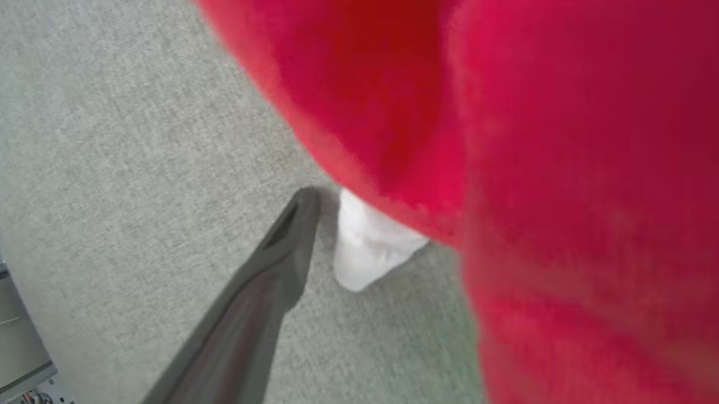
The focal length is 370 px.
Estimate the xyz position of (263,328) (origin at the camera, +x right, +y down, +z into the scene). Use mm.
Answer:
(-19, 24, 74)

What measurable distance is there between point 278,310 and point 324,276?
0.098 feet

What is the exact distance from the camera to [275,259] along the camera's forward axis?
0.08m

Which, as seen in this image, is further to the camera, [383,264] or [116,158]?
[116,158]

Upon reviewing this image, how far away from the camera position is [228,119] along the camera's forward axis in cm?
10.7

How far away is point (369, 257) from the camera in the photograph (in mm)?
99

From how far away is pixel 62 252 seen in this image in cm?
14.6

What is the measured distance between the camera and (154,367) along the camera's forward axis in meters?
0.14

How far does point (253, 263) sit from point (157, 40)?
75 millimetres

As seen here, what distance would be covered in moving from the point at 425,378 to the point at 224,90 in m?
0.10

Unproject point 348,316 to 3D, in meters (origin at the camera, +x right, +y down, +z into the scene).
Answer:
(-0.003, 0.033, 0.110)

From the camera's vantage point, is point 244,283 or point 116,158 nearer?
point 244,283

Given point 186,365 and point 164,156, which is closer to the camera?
point 186,365

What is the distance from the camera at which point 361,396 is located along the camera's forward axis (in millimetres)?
117

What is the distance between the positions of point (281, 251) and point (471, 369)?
6.4 cm

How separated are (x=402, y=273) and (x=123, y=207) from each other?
96 millimetres

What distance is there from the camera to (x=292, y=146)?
0.10 metres

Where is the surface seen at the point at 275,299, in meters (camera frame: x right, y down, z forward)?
(-0.018, 0.020, 0.080)

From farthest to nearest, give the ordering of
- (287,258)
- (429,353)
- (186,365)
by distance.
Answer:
(429,353)
(287,258)
(186,365)

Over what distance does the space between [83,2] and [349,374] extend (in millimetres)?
142

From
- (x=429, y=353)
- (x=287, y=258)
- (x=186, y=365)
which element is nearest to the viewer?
(x=186, y=365)

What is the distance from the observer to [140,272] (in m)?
0.13

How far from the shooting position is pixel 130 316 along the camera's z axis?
141 millimetres
